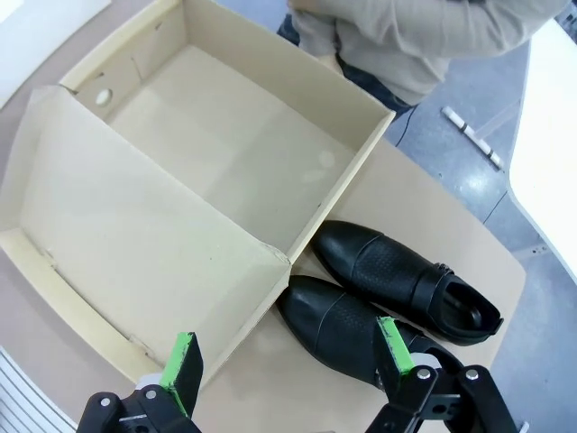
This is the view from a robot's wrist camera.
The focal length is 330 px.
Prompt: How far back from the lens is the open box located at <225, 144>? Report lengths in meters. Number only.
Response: 0.432

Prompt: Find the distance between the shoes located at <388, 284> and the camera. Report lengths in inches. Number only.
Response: 14.2

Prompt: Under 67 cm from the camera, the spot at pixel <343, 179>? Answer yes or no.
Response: Yes.

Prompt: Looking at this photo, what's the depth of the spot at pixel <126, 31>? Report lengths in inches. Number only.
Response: 12.6

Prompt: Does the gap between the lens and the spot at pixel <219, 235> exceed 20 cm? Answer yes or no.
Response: Yes.

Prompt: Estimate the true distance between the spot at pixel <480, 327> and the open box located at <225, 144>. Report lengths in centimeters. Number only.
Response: 42.0

